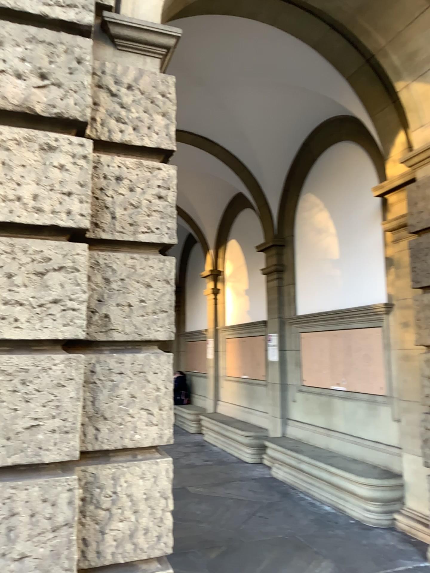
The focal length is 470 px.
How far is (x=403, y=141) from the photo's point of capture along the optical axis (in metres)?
4.47

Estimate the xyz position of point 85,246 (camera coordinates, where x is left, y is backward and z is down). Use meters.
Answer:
(0.63, -2.30, -0.17)

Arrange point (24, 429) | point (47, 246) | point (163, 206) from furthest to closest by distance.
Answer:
point (163, 206) → point (47, 246) → point (24, 429)

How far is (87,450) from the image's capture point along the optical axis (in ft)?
7.27

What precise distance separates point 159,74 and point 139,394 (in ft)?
5.67

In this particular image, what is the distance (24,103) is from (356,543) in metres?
4.30

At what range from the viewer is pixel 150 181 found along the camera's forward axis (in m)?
2.48

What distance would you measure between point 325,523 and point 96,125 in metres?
4.20

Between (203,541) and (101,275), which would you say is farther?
(203,541)

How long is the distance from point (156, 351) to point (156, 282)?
352 mm

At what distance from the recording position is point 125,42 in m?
2.58

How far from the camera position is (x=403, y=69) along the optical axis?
4.23 m

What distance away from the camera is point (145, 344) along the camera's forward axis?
7.77ft

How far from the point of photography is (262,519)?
4.72m

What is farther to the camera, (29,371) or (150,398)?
(150,398)

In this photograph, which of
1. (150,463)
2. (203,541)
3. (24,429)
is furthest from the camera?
(203,541)

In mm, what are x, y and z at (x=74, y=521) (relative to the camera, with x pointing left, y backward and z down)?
(590, -1993, 1016)

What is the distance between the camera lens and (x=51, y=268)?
2.10m

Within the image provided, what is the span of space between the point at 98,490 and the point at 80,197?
1.35 metres

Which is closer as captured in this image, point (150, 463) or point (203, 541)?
point (150, 463)

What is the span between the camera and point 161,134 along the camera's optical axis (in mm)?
2520

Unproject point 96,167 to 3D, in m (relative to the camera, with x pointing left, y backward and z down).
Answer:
(0.57, -2.31, -0.55)

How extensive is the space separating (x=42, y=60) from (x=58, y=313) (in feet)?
3.89
